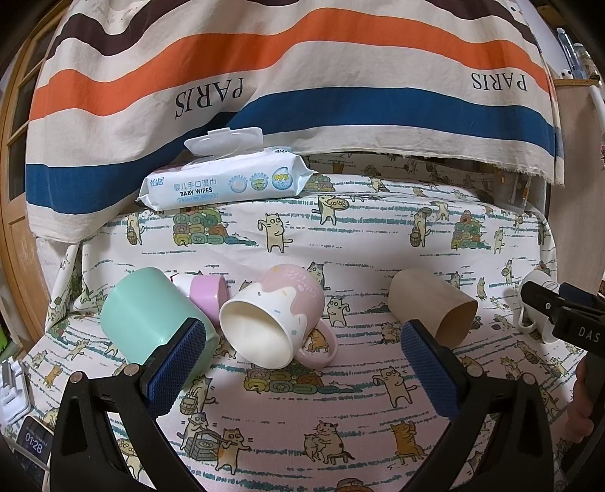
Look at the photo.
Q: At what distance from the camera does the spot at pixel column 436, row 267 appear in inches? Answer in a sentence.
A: In camera coordinates, the spot at pixel column 436, row 267 has a depth of 12.2 inches.
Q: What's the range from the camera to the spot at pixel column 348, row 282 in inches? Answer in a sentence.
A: In this image, the depth of the spot at pixel column 348, row 282 is roughly 12.2 inches.
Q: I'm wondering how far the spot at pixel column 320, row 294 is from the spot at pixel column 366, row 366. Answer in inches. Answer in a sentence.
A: The segment joining the spot at pixel column 366, row 366 and the spot at pixel column 320, row 294 has a length of 3.6 inches.
